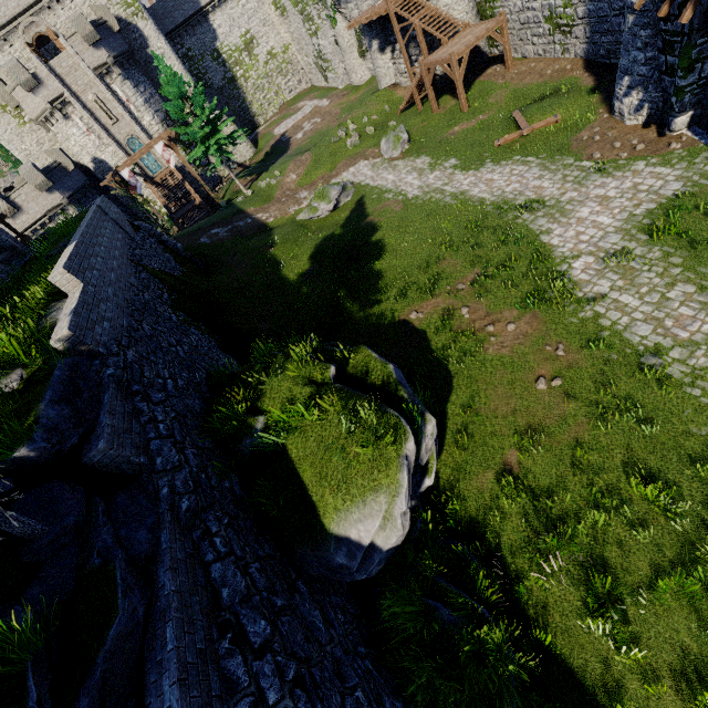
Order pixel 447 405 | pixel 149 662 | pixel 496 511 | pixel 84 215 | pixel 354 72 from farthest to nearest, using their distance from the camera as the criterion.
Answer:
1. pixel 354 72
2. pixel 84 215
3. pixel 447 405
4. pixel 496 511
5. pixel 149 662

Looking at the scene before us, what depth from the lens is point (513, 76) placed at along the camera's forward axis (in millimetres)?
21984

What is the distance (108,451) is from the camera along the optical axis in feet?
20.8

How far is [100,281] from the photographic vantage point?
36.3 feet

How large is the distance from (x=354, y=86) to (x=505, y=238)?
37.6 metres

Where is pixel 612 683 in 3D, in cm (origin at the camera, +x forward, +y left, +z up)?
(596, -435, -554)

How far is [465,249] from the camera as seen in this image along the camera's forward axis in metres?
14.7

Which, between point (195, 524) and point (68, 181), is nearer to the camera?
point (195, 524)

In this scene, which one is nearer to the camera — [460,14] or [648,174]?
[648,174]

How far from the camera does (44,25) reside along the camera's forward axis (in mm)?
33312

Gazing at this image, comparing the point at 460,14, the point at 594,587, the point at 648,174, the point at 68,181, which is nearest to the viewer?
the point at 594,587

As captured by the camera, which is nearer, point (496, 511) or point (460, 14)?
point (496, 511)

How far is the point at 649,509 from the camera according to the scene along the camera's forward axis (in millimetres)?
7078

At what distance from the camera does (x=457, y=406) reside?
10461mm

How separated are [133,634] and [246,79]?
61.4m

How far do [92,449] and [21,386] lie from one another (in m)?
2.83

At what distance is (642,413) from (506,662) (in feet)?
19.7

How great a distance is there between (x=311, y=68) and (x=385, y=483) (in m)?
60.0

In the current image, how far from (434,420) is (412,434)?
628 mm

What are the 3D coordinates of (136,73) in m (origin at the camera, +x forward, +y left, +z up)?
(36.12, 22.18, 28.62)

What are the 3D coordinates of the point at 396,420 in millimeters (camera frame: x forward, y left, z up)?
(7270, -875, -1374)

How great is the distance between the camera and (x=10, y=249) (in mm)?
16812

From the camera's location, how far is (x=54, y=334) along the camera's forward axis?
7.95 meters
